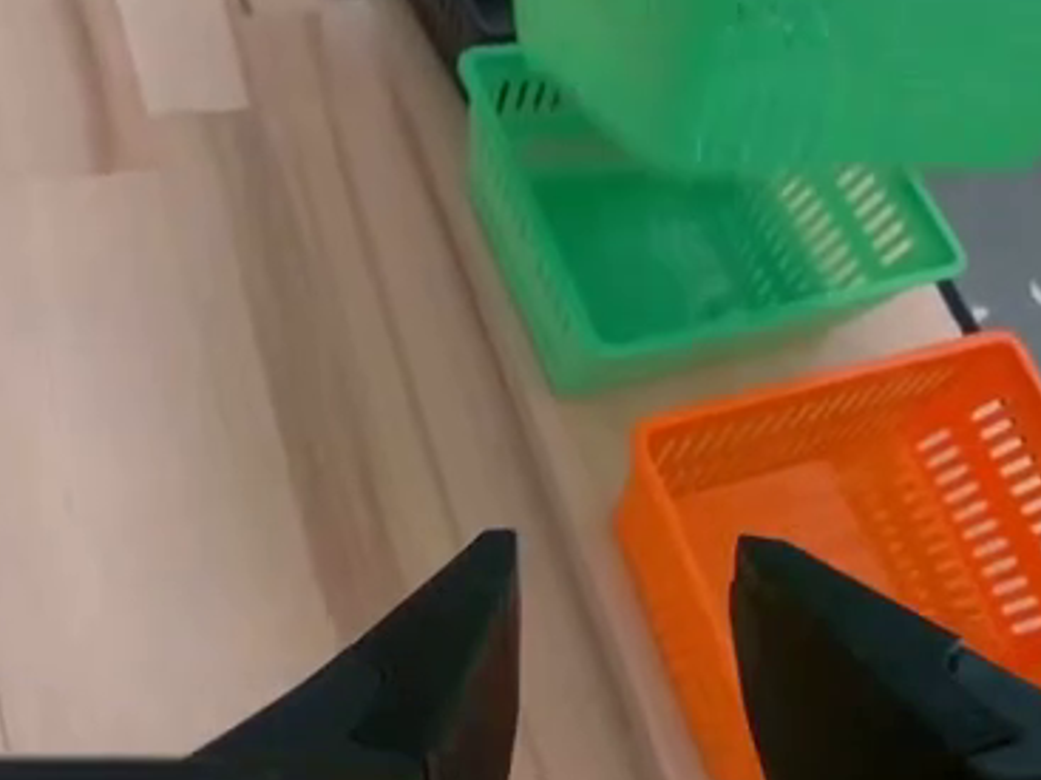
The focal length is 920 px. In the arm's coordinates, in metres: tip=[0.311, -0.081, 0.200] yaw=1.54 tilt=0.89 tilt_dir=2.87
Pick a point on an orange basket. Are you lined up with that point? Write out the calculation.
Orange basket: pixel (894, 543)
Going straight down, the gripper lands at: (398, 776)
Error right in the image ~ 0.167 m
Error up in the image ~ 0.080 m
Image right, in the arm's axes = (cos(yaw), sin(yaw)) = (cos(1.54), sin(1.54)) = (0.031, 1.000)
Image up, in the arm's axes = (-sin(yaw), cos(yaw)) = (-1.000, 0.031)
Move = error right * image right + error up * image up = 0.167 * (0.031, 1.000) + 0.080 * (-1.000, 0.031) = (-0.075, 0.169) m
New position = tip + move = (0.311, -0.081) + (-0.075, 0.169) = (0.236, 0.088) m
Length of the move = sqrt((-0.075)**2 + 0.169**2) = 0.185 m
Lined up (within 0.02 m)? 0.185 >= 0.02, so no
